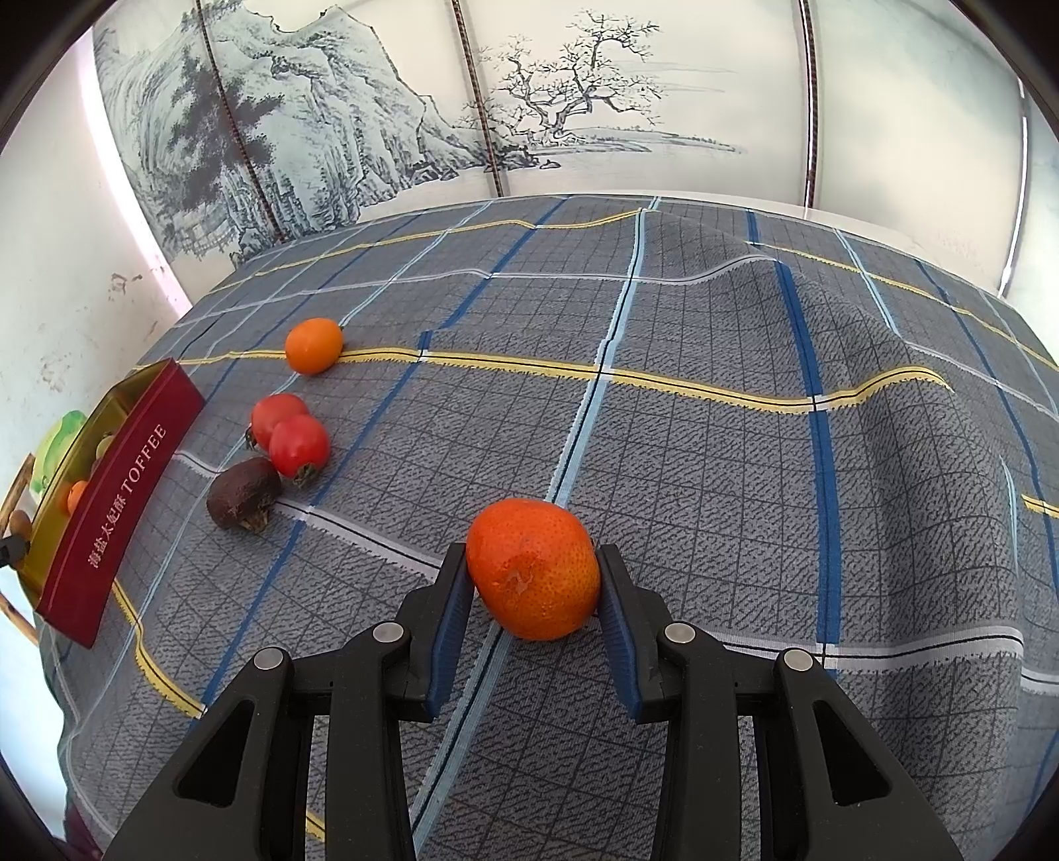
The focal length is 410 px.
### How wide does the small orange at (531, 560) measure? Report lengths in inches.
My estimate is 1.3 in.

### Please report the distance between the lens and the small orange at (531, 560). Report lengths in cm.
The camera is 9.5 cm from the small orange at (531, 560).

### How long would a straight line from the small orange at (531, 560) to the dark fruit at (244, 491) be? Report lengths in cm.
It's about 13.5 cm.

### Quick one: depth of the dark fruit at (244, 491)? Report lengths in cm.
14.6 cm, roughly.

